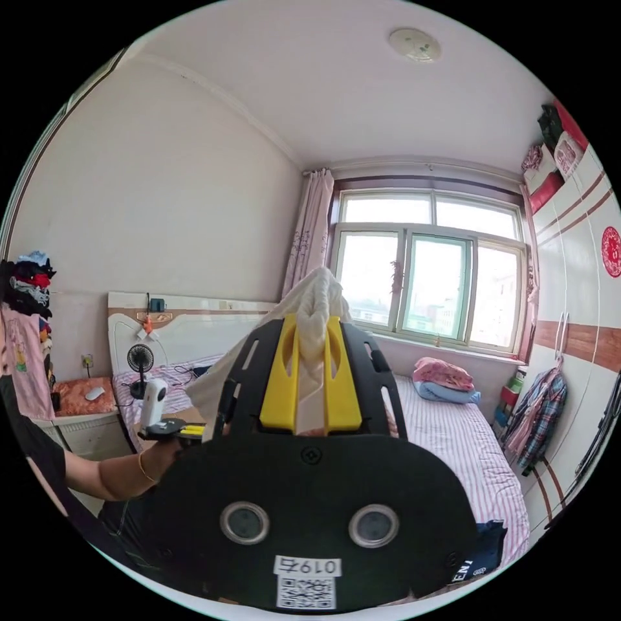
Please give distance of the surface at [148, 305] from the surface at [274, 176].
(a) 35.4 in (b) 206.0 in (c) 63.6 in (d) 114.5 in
d
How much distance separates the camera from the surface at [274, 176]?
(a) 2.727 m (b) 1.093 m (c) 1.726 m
a
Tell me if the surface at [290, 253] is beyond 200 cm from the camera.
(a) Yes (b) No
a
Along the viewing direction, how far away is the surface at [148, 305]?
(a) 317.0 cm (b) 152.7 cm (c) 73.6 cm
b
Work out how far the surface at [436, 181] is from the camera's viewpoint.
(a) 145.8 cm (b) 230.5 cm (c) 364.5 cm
b
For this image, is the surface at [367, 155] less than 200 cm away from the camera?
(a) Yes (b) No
b
